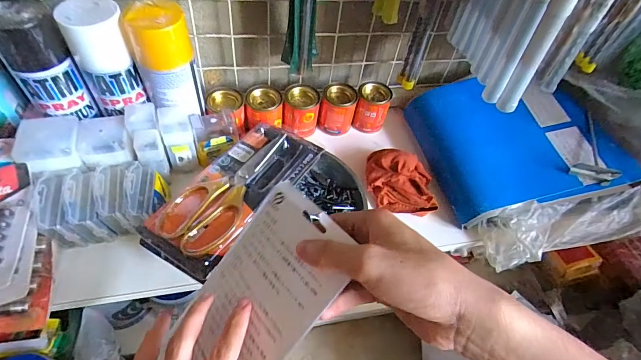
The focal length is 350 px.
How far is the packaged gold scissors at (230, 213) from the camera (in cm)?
43.6
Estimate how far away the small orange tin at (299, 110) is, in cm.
55.5
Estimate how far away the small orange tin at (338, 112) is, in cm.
57.2
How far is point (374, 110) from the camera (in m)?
0.559
